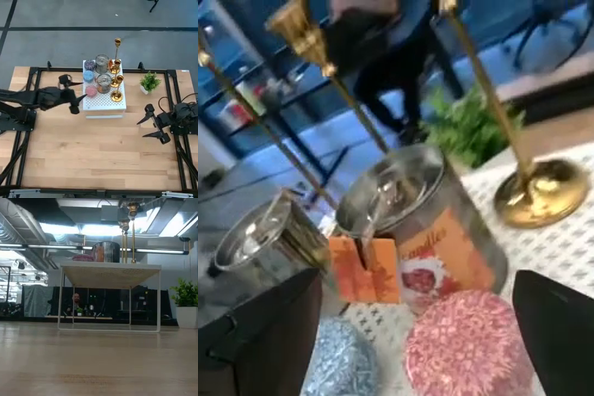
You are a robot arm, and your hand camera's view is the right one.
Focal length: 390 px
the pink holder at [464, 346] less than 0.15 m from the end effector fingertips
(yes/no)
yes

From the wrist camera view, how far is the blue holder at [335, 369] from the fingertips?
roughly 0.136 m

